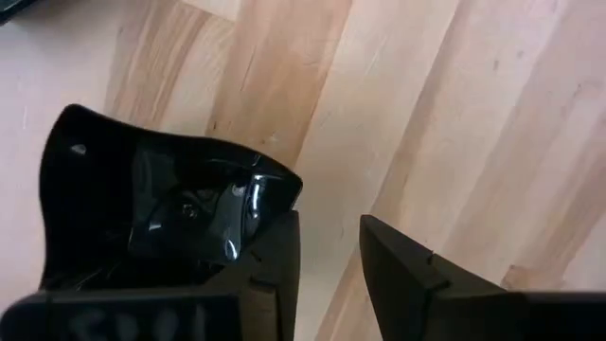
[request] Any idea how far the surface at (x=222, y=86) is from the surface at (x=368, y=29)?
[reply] roughly 8 centimetres
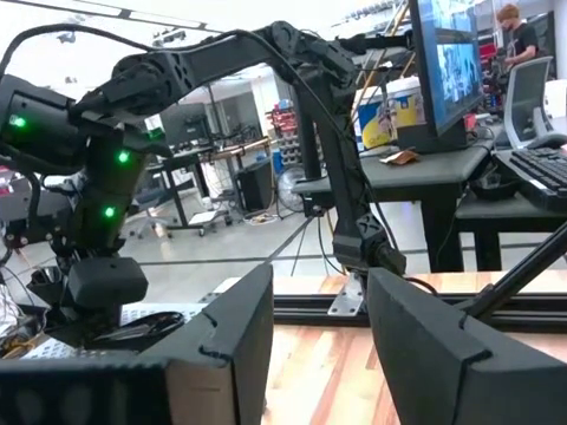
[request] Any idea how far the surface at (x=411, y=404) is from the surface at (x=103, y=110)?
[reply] roughly 35 centimetres
